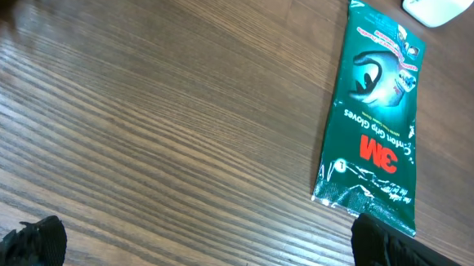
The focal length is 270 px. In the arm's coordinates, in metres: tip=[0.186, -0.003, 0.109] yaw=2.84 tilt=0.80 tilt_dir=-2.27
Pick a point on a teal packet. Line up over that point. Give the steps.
Teal packet: pixel (365, 182)
Spot straight below the gripper: (152, 217)
Offset right in the picture ≈ 0.233 m
Offset up in the picture ≈ 0.038 m
Picture right, in the arm's axes = (cos(yaw), sin(yaw)) = (cos(2.84), sin(2.84)) = (-0.955, 0.297)
Picture up, in the arm's axes = (-sin(yaw), cos(yaw)) = (-0.297, -0.955)
Move = offset right · picture right + offset up · picture up = 0.233 · (-0.955, 0.297) + 0.038 · (-0.297, -0.955) = (-0.234, 0.033) m
Goal = tip + move = (0.186, -0.003) + (-0.234, 0.033) = (-0.048, 0.030) m
Distance to move = √((-0.234)² + 0.033²) = 0.236 m
Lined up before the move (within 0.02 m)? 0.236 ≥ 0.02, so no
